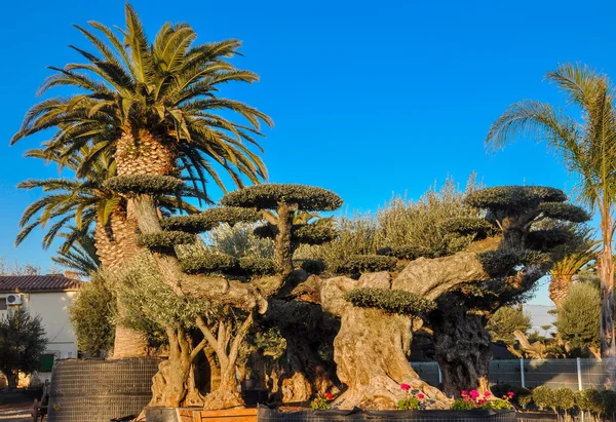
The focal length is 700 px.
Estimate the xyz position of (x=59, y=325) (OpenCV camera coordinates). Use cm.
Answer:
(-1603, 740, 4500)

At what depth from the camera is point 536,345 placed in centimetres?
3122

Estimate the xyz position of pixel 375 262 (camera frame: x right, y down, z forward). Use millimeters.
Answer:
(1411, 1077, 14664)

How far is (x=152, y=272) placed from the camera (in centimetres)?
1683

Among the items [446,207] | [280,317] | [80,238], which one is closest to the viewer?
[280,317]

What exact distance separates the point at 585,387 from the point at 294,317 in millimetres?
7662

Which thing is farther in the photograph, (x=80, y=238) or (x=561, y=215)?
(x=80, y=238)

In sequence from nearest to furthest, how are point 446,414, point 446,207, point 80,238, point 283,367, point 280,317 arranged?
1. point 446,414
2. point 280,317
3. point 283,367
4. point 446,207
5. point 80,238

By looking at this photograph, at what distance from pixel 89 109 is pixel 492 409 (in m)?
13.0

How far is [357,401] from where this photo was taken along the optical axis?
11.8 m

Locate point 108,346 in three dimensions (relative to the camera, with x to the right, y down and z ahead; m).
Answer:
(-7.54, 5.12, 26.41)

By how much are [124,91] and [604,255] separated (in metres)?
12.8

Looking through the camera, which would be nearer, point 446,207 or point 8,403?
point 446,207

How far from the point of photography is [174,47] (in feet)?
64.2

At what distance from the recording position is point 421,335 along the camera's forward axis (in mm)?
20359

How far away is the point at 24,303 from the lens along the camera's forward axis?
44781 mm

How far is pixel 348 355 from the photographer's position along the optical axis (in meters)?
12.7

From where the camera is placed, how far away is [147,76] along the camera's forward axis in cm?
1944

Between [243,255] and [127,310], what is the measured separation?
5.33 m

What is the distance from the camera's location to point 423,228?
74.5ft

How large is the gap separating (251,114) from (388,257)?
8.26 meters

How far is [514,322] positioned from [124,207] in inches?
889

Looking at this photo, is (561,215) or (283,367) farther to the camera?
(283,367)
